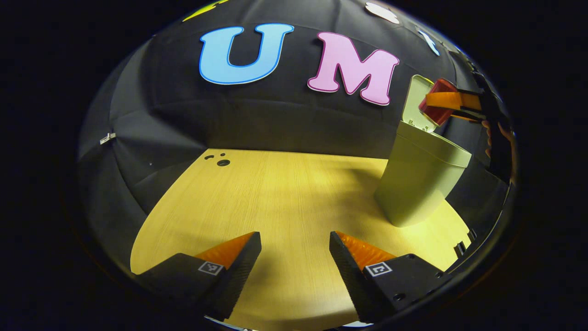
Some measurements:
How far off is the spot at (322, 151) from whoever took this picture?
Approximately 655 millimetres

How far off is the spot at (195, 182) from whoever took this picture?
Approximately 412 millimetres

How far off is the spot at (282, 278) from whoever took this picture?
Approximately 198 millimetres

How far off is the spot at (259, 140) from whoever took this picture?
Approximately 593 millimetres

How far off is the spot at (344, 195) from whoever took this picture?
Approximately 451 millimetres

